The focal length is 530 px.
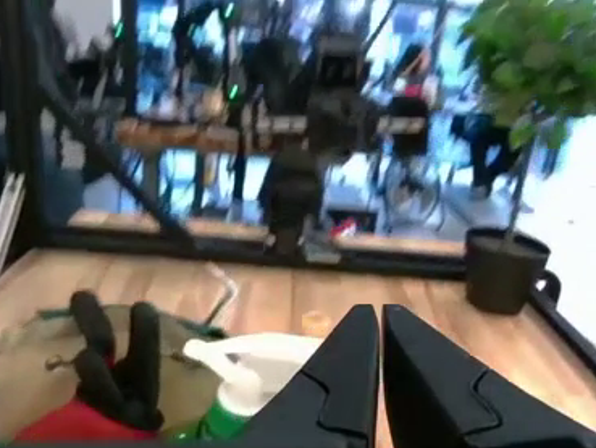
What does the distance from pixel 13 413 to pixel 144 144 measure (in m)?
1.52

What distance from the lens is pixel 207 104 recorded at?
77.21 inches

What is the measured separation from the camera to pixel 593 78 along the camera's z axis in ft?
1.74

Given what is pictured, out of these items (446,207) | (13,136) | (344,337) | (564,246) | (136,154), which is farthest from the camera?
(446,207)

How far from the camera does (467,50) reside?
62.8 cm

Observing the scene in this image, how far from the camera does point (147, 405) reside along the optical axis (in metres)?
0.32

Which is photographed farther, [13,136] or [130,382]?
[13,136]

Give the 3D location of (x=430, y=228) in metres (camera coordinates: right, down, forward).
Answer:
(0.930, 0.035, 3.635)

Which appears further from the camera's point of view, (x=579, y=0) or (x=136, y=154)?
(x=136, y=154)

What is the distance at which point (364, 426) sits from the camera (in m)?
0.06

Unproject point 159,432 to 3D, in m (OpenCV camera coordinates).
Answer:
(-0.085, 0.129, 0.328)

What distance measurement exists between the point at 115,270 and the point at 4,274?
13.1 centimetres

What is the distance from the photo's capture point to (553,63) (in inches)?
21.08

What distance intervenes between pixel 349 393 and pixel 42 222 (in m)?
0.79

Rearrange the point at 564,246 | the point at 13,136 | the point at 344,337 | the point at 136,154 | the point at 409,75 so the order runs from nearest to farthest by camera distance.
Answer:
the point at 344,337 → the point at 13,136 → the point at 136,154 → the point at 564,246 → the point at 409,75

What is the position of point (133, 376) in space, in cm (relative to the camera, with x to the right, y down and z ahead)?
(-10.0, 9.3, 32.7)

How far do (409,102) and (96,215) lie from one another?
0.59 m

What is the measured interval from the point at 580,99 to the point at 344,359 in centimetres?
57.9

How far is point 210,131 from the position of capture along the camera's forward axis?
5.795ft

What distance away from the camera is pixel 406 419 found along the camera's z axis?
0.08 meters

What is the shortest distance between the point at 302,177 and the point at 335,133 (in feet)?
0.81

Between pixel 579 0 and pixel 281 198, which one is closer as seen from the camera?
pixel 579 0

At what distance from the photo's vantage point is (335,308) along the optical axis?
2.255 feet
